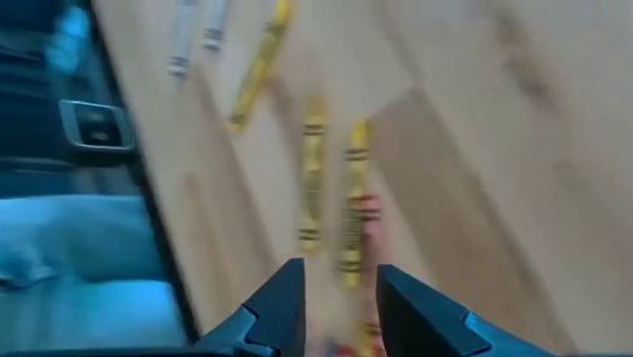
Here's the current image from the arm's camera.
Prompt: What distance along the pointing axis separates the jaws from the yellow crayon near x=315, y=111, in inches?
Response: 5.6 in in the pointing direction.

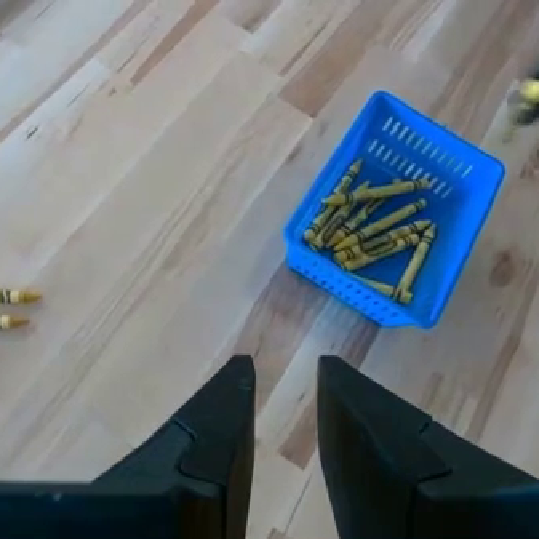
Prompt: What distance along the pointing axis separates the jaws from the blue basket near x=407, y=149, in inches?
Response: 12.8 in in the pointing direction.

